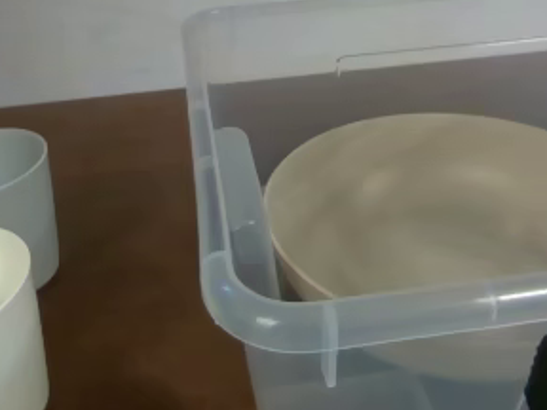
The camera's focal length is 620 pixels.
### How far back from the lens is the spot at pixel (x=470, y=44)?
1) 28.0 centimeters
2) 40.4 centimeters
3) 13.4 centimeters
4) 19.4 centimeters
2)

### How far back from the lens is the spot at pixel (x=61, y=285)?
1) 37.6 centimeters
2) 160.3 centimeters
3) 77.7 centimeters
1)

### How far back from the lens is the spot at pixel (x=164, y=342)?
1) 33.7 centimeters
2) 73.4 centimeters
1)

### How far back from the lens is the spot at pixel (x=384, y=300)?
1) 16.0 centimeters
2) 9.3 centimeters
3) 3.1 centimeters
4) 5.3 centimeters
1)

### How far back from the lens is the spot at pixel (x=458, y=272)?
1) 33.1 centimeters
2) 49.1 centimeters
1)

### How far back from the lens is the spot at pixel (x=352, y=48)?
1) 39.0 centimeters
2) 24.8 centimeters
1)

